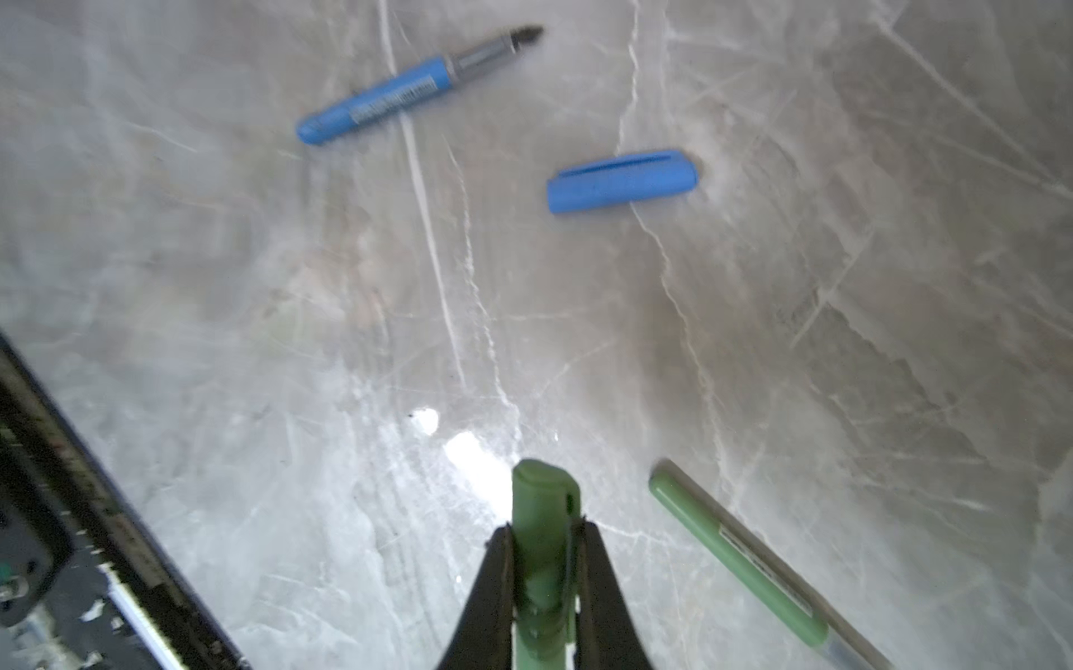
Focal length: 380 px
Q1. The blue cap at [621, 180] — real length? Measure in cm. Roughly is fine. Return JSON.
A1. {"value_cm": 6}

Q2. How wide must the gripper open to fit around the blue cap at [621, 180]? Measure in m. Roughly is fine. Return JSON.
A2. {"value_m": 0.02}

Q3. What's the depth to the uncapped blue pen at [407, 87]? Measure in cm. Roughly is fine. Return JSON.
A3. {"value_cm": 17}

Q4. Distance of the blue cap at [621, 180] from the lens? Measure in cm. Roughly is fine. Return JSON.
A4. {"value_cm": 15}

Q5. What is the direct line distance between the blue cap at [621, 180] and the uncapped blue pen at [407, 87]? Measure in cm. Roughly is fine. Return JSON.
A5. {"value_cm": 10}

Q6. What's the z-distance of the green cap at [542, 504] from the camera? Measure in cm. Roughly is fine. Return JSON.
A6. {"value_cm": 8}

